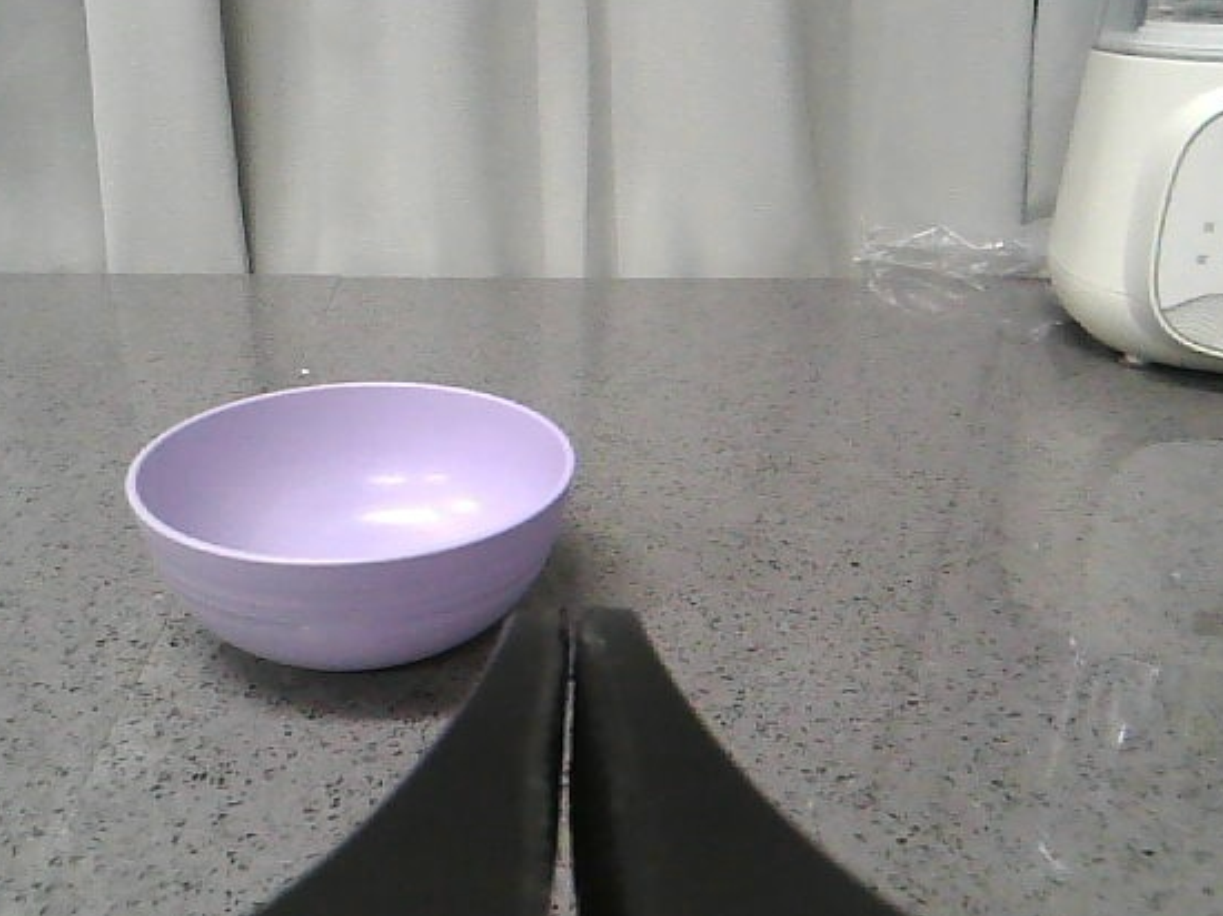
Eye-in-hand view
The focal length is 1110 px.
Q1. From the camera's point of view, is the blender or the bowl farther away?
A1. The blender

Q2. I'd like to know the width of the bowl. No need to be exact. Spell it out.
A2. One hundred fourteen millimetres

